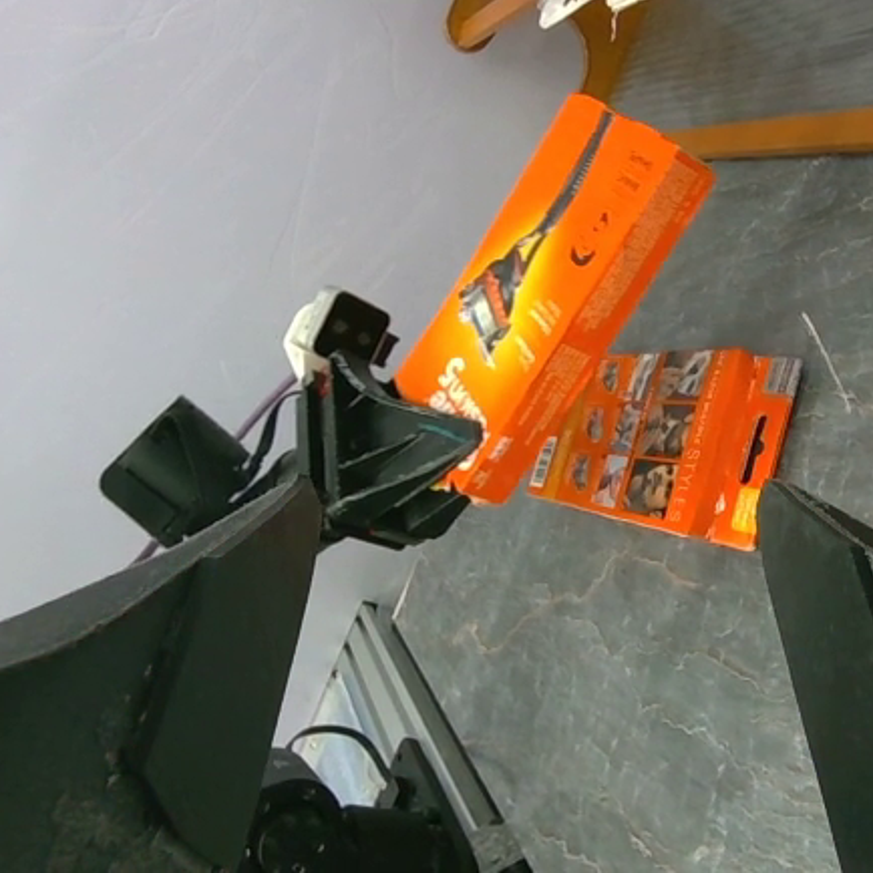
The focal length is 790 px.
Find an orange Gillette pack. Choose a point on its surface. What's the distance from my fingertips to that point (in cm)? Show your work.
Where the fingertips would meet: pixel (537, 501), depth ≈ 14.9 cm
Orange Gillette pack: pixel (594, 218), depth ≈ 33.2 cm
Forward = object depth − fingertip depth = 33.2 − 14.9 = 18.3 cm
Right of the fingertips ≈ 2.2 cm
Down from the fingertips ≈ -9.4 cm
Total distance = √(forward² + right² + down²) = √(18.3² + 2.2² + (-9.4)²) = 20.7 cm
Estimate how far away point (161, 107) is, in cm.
63.6
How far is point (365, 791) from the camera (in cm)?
62.3
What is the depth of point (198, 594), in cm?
9.8
